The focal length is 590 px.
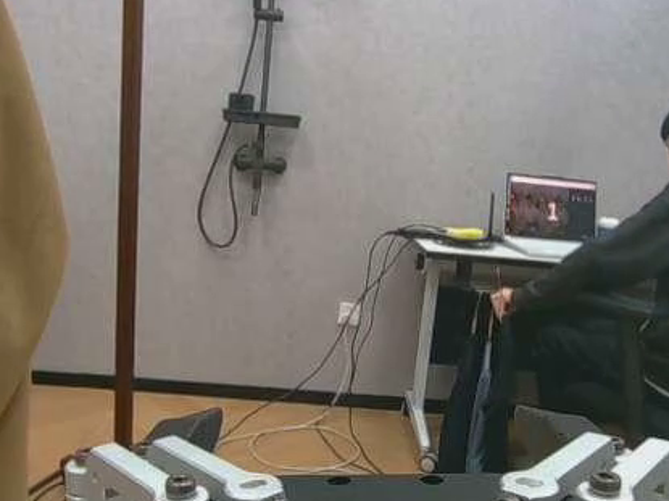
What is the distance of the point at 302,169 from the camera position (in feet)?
6.756

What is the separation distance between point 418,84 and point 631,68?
0.761 meters

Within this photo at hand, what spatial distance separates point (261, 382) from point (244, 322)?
0.796ft

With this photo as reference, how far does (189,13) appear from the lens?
194.9 cm

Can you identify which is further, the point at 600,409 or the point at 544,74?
the point at 544,74

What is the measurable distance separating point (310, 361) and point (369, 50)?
113.4cm

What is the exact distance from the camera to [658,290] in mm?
1395

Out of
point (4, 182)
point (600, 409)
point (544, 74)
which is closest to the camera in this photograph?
point (4, 182)

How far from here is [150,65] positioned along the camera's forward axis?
1967 mm

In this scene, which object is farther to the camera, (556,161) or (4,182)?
(556,161)

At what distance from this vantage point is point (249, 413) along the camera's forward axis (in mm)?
2080

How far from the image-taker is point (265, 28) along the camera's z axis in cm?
196.3

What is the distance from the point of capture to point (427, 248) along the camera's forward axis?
174.3 cm

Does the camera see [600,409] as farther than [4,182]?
Yes

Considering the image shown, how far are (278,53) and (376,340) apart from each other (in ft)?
3.545

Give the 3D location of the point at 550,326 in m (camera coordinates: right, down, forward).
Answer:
(0.591, 0.209, 1.603)

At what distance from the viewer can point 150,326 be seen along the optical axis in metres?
2.119

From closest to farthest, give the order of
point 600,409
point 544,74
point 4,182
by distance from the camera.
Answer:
point 4,182 → point 600,409 → point 544,74

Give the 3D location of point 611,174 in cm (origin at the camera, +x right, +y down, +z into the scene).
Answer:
(100.6, -27.4, 213.3)

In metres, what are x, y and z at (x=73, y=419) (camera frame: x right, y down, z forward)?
(-0.865, 0.562, 1.900)

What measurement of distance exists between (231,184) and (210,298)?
42.2 centimetres

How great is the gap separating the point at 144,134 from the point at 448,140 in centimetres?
105.9

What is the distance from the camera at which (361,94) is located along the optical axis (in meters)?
2.030
